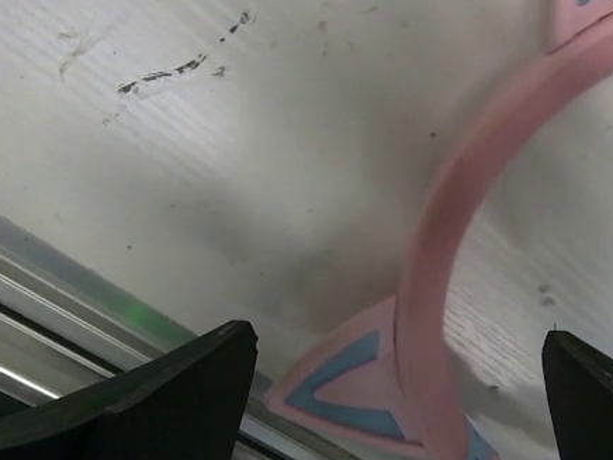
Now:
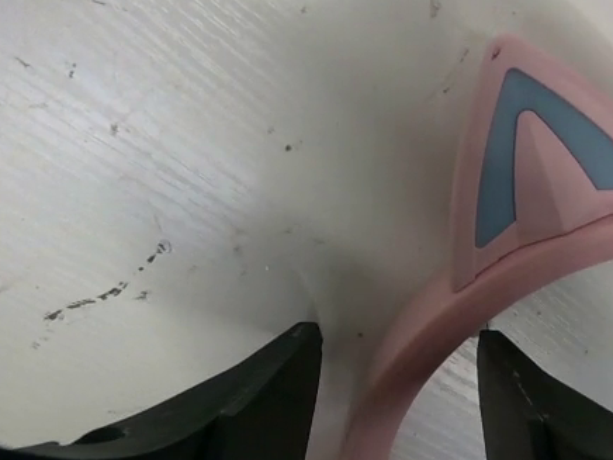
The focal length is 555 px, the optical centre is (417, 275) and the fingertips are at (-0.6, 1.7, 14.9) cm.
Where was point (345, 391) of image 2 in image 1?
[408, 201]
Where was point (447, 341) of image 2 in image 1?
[533, 115]
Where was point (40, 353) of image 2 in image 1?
[109, 131]
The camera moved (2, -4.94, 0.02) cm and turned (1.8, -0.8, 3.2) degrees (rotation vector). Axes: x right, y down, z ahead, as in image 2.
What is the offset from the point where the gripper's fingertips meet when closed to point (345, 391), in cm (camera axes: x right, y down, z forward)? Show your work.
Same point in image 1: (408, 201)
Lens distortion: small
Corrected for the turn = (408, 201) rotated by (-1.8, 0.8, -3.2) degrees = (412, 219)
Shift in y = 219 - 391 = -172 px
Pixels from centre = 219 - 275 = -56 px
Depth = (focal length × move down - pixels from centre × move ahead) / shift = (555 × (-4.94) - (-56) × 0.02) / (-172) = (-2741.7 - (-1.12)) / (-172) = -2740.58 / (-172) = 15.9 cm
Right of the camera = (x - centre x) × depth / focal length = (345 - 417) × 15.9 / 555 = -2.1 cm
Down from the camera = (y - centre y) × depth / focal length = (391 - 275) × 15.9 / 555 = 3.3 cm
Offset = (right, down, depth) - fingertips = (-2.1, 3.3, 15.9) - (-0.6, 1.7, 14.9) = (-1.5, 1.6, 1.0) cm
Between the fingers? no
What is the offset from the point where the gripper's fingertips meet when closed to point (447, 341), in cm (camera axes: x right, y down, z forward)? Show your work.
Same point in image 1: (533, 115)
Lens distortion: small
Corrected for the turn = (533, 115) rotated by (-1.8, 0.8, -3.2) degrees = (531, 127)
Shift in y = 127 - 341 = -214 px
Pixels from centre = 127 - 275 = -148 px
Depth = (focal length × move down - pixels from centre × move ahead) / shift = (555 × (-4.94) - (-148) × 0.02) / (-214) = (-2741.7 - (-2.96)) / (-214) = -2738.74 / (-214) = 12.8 cm
Right of the camera = (x - centre x) × depth / focal length = (447 - 417) × 12.8 / 555 = 0.7 cm
Down from the camera = (y - centre y) × depth / focal length = (341 - 275) × 12.8 / 555 = 1.5 cm
Offset = (right, down, depth) - fingertips = (0.7, 1.5, 12.8) - (-0.6, 1.7, 14.9) = (1.3, -0.2, -2.1) cm
Between the fingers? maybe
